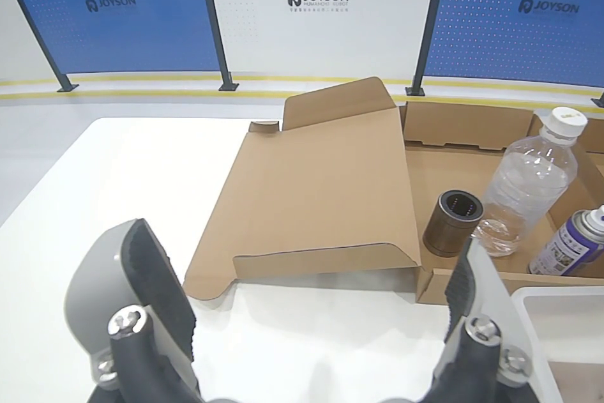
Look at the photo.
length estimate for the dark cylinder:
3.3 in
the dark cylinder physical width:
1.8 in
